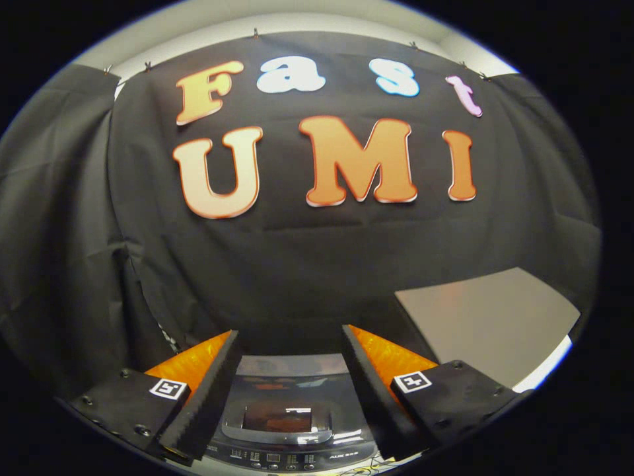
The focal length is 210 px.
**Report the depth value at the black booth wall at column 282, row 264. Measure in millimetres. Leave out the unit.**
687

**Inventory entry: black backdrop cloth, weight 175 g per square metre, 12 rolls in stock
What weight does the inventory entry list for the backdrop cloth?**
175 g per square metre

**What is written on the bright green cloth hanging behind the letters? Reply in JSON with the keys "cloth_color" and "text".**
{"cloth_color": "black, not bright green", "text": "Fast UMI"}

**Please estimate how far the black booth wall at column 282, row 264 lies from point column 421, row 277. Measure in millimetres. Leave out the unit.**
525

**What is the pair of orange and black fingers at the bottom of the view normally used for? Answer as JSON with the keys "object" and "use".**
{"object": "gripper fingers", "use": "grasping and holding objects"}

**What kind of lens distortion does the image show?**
Fisheye, with dark corners

